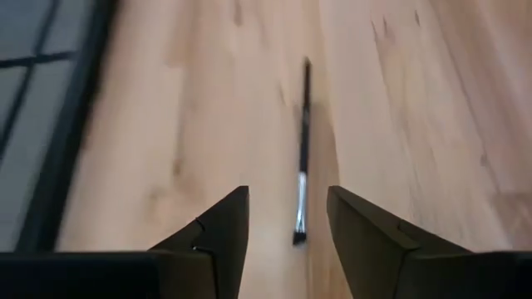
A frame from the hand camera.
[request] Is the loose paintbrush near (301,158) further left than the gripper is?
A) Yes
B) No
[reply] B) No
